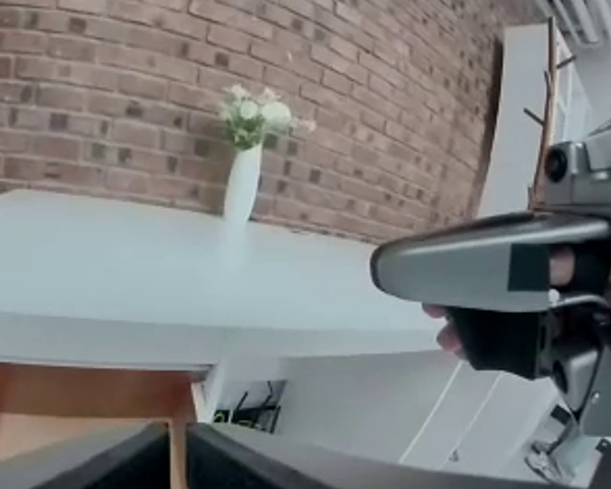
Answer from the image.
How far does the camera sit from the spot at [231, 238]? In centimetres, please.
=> 55.4 centimetres.
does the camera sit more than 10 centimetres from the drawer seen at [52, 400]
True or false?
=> True.
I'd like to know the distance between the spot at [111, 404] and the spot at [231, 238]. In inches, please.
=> 13.6 inches.
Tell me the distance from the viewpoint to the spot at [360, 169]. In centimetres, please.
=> 110.9 centimetres.
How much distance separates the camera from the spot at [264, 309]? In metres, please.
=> 0.270 metres.
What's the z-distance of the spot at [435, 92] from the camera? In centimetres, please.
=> 126.0 centimetres.
